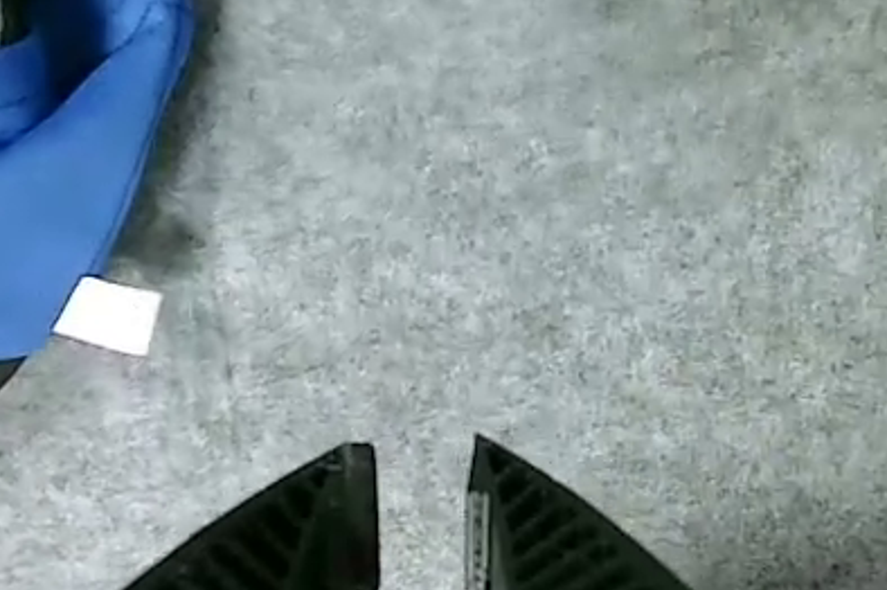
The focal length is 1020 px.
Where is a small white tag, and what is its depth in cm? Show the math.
Location: (113, 318)
Edge pixels: (67, 304), (154, 326)
Apparent span = √((154 − 67)² + (326 − 304)²) = 90 px
Actual span ≈ 1.8 cm
Depth = focal length × actual span / apparent span = 1020 × 1.8 / 90 = 20.4 cm
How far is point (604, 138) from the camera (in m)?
0.210
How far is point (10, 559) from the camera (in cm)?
25.2
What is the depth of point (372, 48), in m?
0.207
